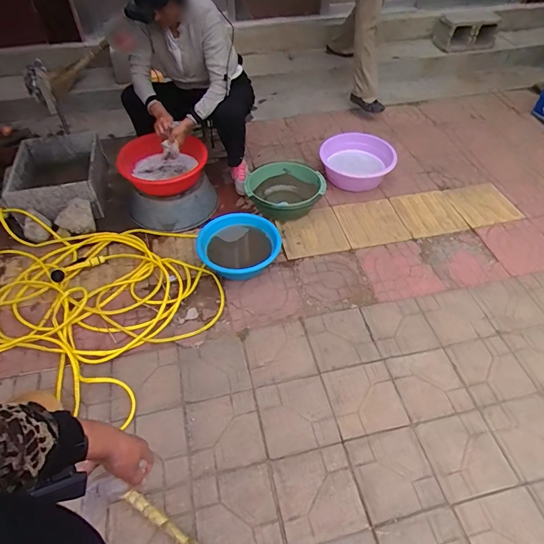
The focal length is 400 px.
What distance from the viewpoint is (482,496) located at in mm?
1147

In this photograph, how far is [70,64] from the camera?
7.383ft

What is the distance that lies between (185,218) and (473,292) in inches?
48.99

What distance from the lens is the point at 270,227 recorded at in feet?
5.353

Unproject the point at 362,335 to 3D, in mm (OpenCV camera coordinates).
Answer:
(334, 233, 1484)

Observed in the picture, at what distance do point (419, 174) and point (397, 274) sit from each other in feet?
2.178

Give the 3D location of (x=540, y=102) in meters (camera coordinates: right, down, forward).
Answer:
(1.518, -0.959, 2.268)

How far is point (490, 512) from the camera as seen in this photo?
3.677 ft

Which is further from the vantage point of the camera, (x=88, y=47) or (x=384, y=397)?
(x=88, y=47)

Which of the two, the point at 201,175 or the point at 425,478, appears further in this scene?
the point at 201,175

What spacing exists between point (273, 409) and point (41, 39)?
7.317 ft

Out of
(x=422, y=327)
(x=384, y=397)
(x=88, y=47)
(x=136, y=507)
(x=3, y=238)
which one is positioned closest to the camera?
(x=136, y=507)

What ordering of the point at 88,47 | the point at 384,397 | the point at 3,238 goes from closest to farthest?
the point at 384,397 → the point at 3,238 → the point at 88,47

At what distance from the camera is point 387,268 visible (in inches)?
65.44

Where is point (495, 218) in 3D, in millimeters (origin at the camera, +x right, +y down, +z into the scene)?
(1044, -250, 1875)

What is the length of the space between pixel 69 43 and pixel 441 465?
8.631ft

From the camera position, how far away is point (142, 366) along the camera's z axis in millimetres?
1379

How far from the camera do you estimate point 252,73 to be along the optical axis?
8.201 ft

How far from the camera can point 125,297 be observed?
60.29 inches

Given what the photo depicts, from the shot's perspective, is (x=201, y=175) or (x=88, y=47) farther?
(x=88, y=47)

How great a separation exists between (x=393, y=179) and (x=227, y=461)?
1.473 m

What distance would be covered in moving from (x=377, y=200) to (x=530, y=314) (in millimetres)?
793

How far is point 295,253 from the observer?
5.747ft
